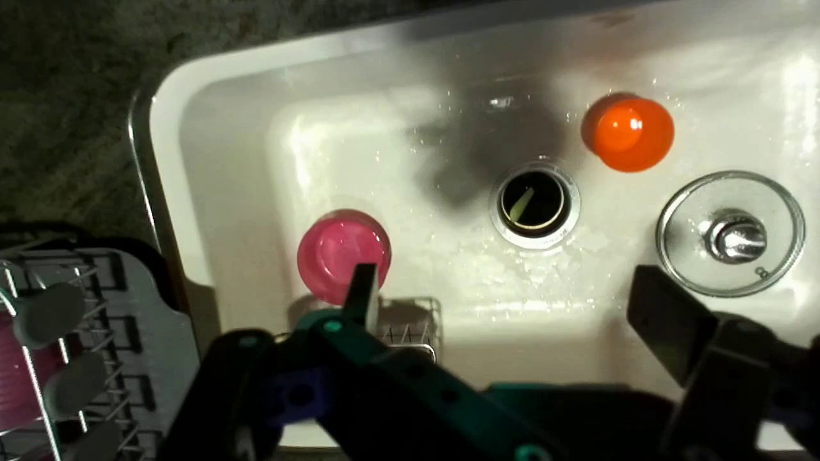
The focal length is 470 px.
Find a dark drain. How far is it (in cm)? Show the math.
Pixel: (535, 241)
Opposite edges: (518, 245), (554, 168)
Size in pixels = √((554 − 518)² + (245 − 168)²) = 85 px
Actual size ≈ 10.8 cm
Distance from the camera = focal length × actual size / size in pixels = 470 × 10.8 / 85 = 59.7 cm
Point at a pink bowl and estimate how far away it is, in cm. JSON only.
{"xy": [342, 253], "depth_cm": 64.6}
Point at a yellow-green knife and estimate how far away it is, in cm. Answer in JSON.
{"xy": [523, 203], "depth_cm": 60.6}
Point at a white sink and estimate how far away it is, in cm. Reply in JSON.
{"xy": [512, 345], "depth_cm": 62.6}
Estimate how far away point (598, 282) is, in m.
0.604
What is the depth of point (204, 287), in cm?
49.0
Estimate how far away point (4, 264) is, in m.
0.423
